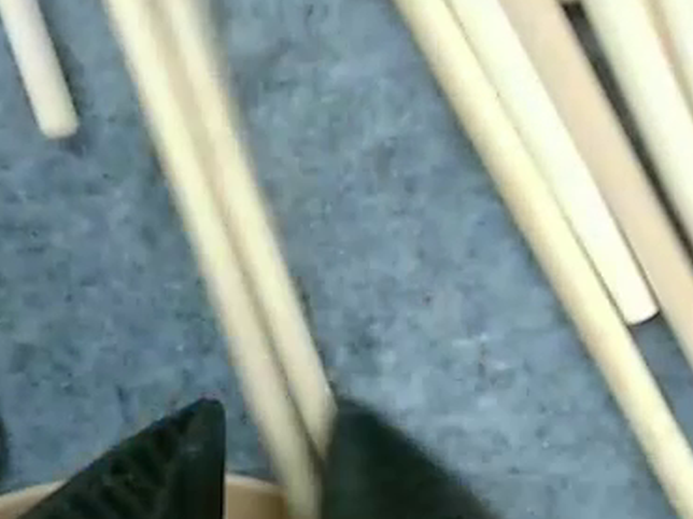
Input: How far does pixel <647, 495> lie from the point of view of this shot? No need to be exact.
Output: 13 centimeters
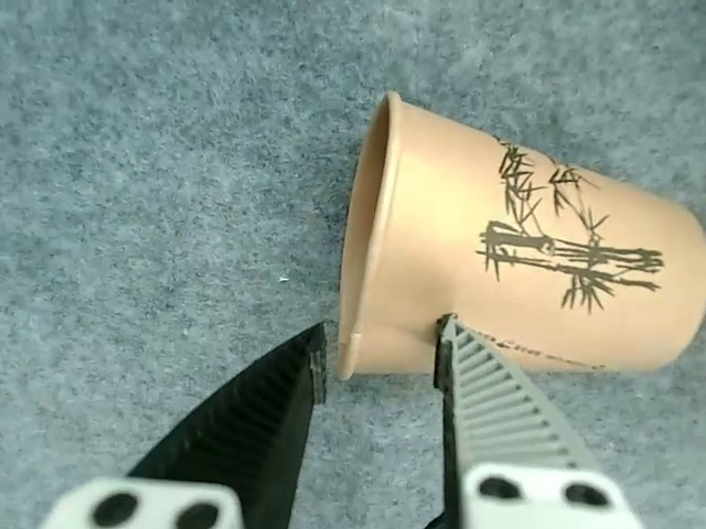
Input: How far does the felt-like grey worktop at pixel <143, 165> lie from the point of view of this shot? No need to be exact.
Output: 16 centimeters
